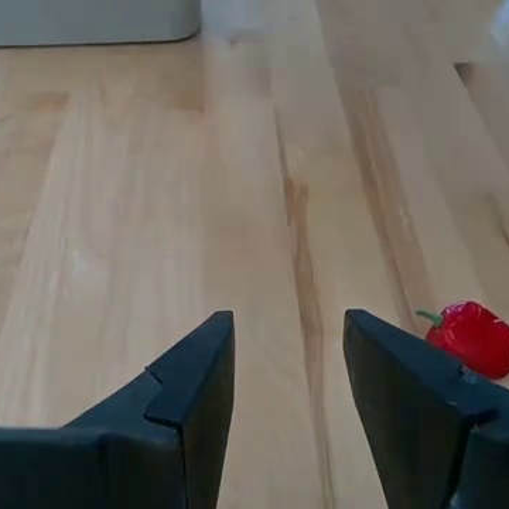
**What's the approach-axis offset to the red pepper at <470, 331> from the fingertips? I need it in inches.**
3.0 inches.

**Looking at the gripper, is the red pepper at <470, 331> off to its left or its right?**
Right.

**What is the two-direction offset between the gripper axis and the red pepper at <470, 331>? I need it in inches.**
3.4 inches right, 1.6 inches down.

